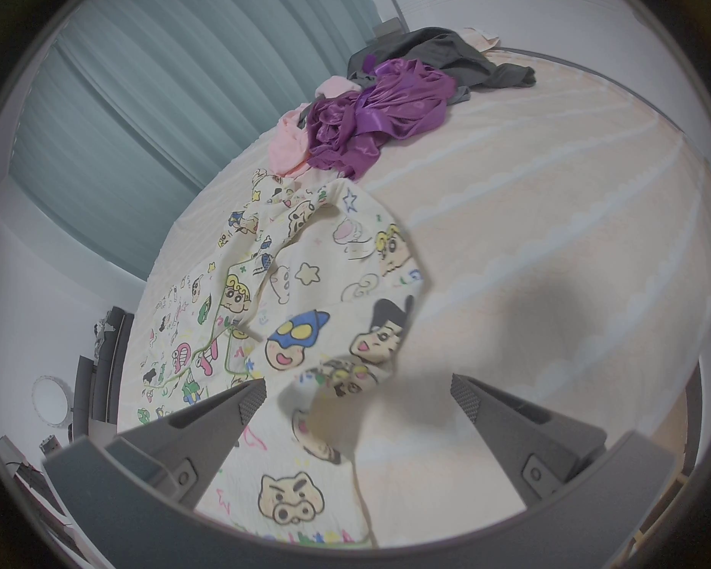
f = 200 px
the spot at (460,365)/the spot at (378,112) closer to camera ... spot at (460,365)
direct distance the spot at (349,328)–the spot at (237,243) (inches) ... 9.0
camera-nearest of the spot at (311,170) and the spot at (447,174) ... spot at (447,174)
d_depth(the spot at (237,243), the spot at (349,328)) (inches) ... 5.2
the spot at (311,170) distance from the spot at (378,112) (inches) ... 5.8
